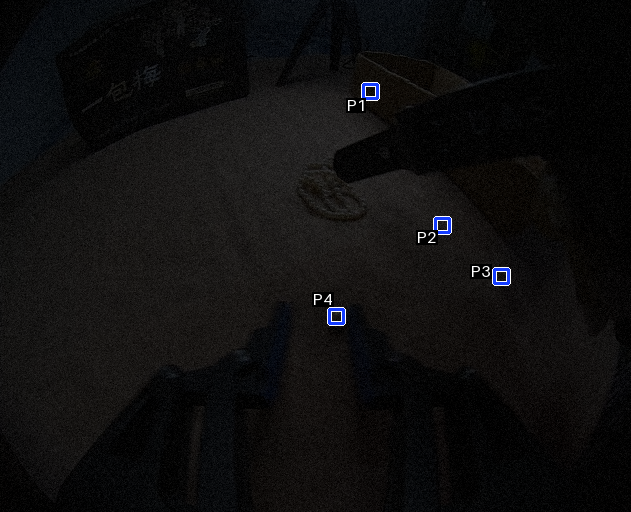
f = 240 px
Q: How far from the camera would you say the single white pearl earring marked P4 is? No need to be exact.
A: 12 centimetres
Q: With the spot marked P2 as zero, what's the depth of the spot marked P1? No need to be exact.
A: 6 centimetres
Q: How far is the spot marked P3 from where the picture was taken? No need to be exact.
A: 15 centimetres
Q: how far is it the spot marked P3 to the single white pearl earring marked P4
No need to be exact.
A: 13 centimetres
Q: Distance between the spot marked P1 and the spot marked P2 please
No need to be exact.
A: 17 centimetres
